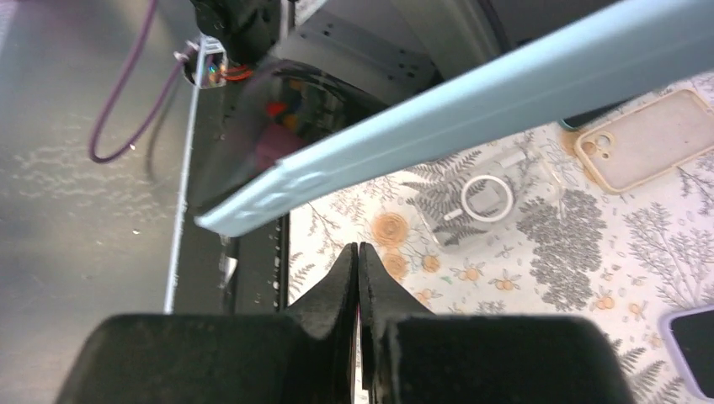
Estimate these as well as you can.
From the lens, pixel 572,252 is about 38 cm away.
Between pixel 120,212 and pixel 471,259, the one more in the foreground is pixel 471,259.
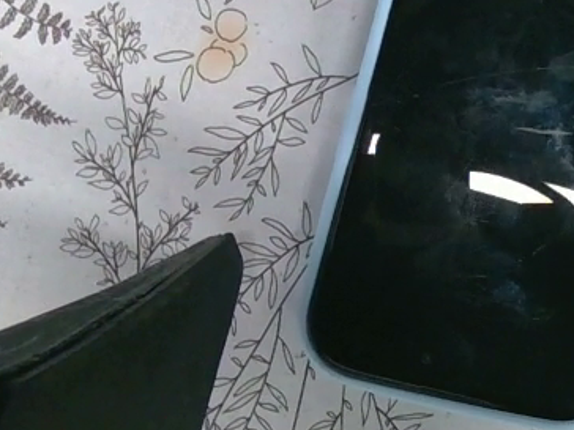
From the lens, pixel 185,35 is about 18 cm away.
Between pixel 265,418 and pixel 172,408, the one more in the foreground is pixel 172,408.
